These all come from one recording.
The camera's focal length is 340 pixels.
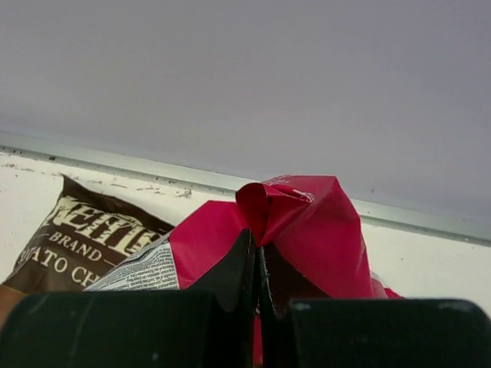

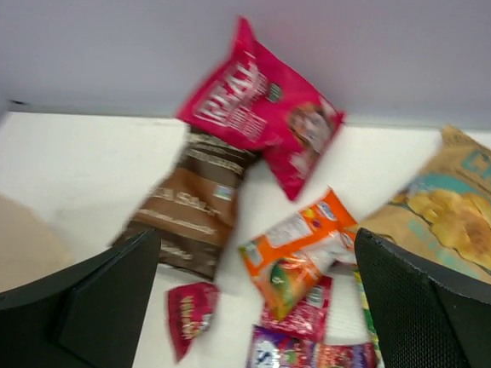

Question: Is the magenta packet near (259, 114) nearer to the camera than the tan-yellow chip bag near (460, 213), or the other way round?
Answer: The tan-yellow chip bag.

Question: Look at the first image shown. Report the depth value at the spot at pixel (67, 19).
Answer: 28.8 cm.

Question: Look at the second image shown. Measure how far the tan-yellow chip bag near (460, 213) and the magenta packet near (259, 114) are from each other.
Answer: 29.6 cm.

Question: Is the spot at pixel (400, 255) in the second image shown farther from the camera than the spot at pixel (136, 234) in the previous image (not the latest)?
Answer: No.

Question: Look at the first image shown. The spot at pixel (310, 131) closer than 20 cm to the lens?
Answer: No.

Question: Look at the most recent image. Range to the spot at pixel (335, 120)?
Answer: 55.7 cm.

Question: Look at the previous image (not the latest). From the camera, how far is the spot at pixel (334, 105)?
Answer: 30.0 cm.

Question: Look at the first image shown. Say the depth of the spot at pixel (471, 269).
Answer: 37.1 cm.

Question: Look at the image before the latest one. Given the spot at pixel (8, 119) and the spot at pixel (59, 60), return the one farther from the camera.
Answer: The spot at pixel (8, 119).

